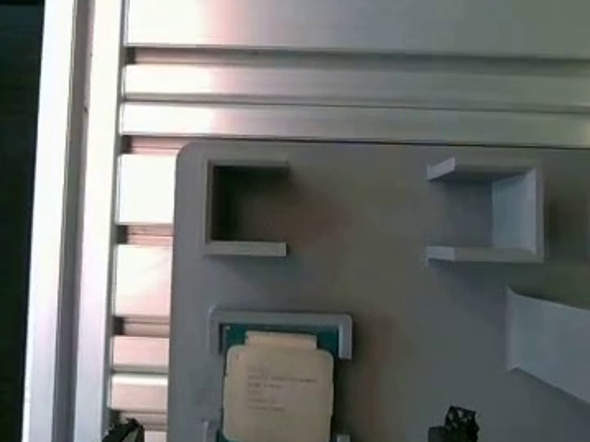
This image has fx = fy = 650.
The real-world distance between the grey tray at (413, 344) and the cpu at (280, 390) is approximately 60 millimeters.
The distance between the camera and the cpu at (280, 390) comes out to 262 millimeters.
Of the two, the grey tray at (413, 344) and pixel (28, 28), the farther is pixel (28, 28).
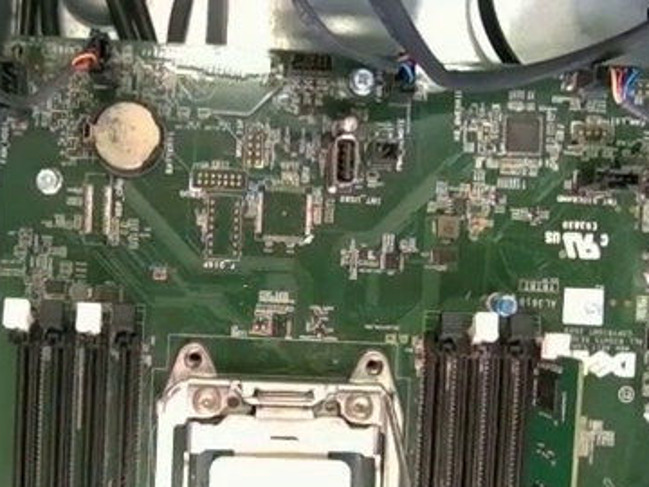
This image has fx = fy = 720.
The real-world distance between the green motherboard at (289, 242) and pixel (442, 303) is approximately 52 millimeters.
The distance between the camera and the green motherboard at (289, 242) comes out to 224 millimeters.
